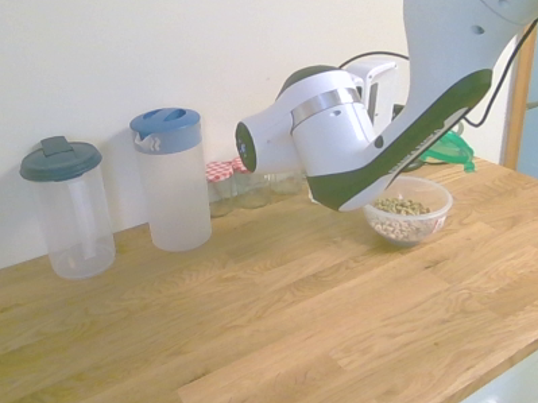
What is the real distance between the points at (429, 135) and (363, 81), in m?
0.233
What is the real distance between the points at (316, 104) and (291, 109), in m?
0.033
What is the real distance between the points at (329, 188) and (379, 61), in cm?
24.6
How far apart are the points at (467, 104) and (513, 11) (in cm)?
9.5
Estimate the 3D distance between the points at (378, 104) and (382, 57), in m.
0.068
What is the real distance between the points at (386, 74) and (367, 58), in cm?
3.6
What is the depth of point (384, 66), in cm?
76.3
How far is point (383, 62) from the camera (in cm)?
75.9
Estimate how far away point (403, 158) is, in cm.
56.0
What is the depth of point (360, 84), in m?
0.734
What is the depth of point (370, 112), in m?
0.789
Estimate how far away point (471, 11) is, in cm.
44.0
